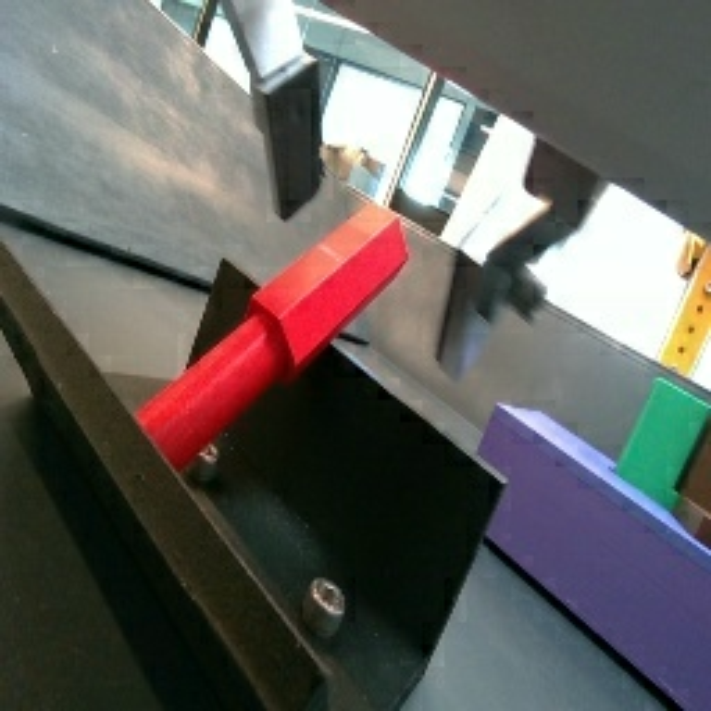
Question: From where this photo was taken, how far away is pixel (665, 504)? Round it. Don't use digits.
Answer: Twenty-seven centimetres

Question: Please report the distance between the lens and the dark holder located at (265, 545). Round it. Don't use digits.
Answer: Twelve centimetres

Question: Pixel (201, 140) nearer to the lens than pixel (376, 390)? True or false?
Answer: False

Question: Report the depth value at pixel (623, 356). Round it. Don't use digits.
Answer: Forty-eight centimetres

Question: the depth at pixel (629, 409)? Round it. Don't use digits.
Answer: Forty-seven centimetres

